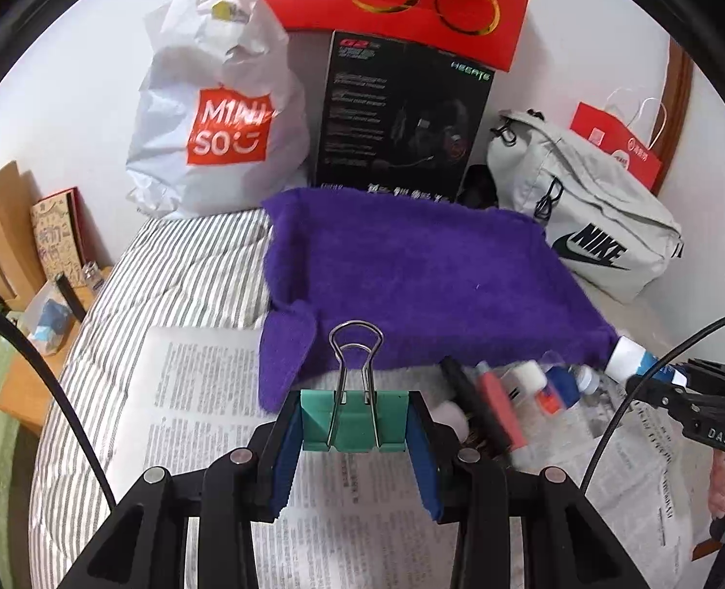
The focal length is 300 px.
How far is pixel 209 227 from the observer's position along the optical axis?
0.314 m

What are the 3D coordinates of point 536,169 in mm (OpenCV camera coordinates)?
(237, -177, 331)

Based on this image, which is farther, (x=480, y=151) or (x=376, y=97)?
(x=480, y=151)

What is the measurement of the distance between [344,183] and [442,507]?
395mm

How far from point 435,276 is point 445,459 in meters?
0.240

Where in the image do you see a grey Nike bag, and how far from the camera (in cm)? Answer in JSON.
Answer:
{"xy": [596, 224], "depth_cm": 32.0}

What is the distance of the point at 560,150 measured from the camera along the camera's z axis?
0.993ft

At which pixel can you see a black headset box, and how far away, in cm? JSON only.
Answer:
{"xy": [402, 117], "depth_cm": 33.1}

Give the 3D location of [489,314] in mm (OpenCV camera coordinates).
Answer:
(122, 17, 267)

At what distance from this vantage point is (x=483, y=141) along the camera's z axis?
43.9cm

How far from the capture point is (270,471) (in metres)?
0.064

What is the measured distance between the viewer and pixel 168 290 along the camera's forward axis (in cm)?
23.7

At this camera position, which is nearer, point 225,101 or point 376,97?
point 225,101

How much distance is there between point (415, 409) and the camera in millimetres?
98

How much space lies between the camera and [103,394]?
0.149 metres

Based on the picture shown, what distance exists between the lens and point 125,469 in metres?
0.117

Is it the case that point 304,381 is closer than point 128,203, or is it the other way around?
point 304,381

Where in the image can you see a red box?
(398, 21)

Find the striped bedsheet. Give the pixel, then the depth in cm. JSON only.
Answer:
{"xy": [174, 273], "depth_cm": 25.3}

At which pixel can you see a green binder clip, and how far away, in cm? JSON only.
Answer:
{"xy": [353, 420], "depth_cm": 10.1}

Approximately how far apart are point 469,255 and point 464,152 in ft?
0.526

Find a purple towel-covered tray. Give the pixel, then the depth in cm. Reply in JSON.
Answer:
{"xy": [417, 273], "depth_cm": 29.4}

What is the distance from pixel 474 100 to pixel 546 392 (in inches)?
14.03
